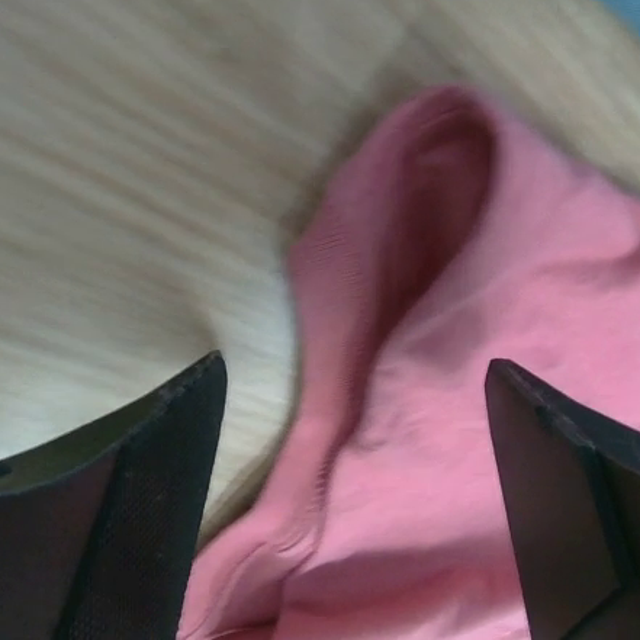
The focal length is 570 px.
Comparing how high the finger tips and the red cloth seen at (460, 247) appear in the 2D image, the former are lower.
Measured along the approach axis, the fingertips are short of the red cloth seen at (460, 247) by 2.0 cm.
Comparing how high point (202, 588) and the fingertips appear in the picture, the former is lower.
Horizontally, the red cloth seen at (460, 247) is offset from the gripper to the right.
